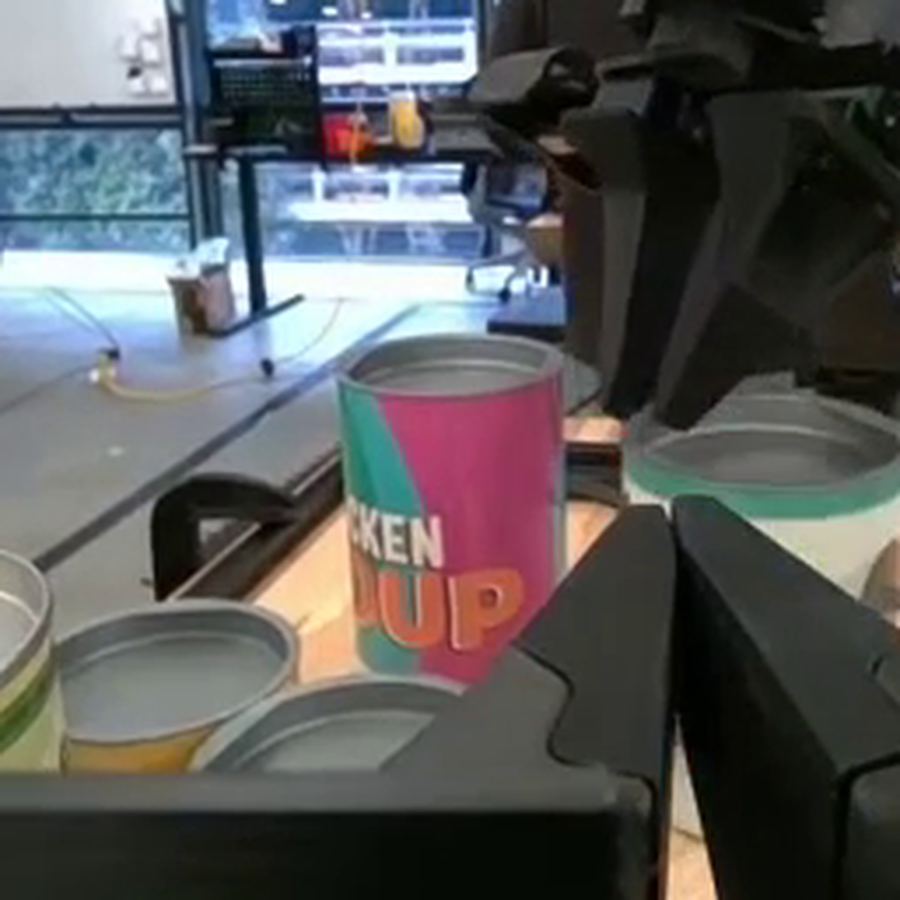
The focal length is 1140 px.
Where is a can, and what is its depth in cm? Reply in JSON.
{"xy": [450, 397], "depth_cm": 29.0}
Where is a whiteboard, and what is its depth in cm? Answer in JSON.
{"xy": [61, 26], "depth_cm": 487.5}
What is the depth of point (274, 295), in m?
4.87
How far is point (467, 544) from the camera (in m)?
0.30
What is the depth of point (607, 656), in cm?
7.2
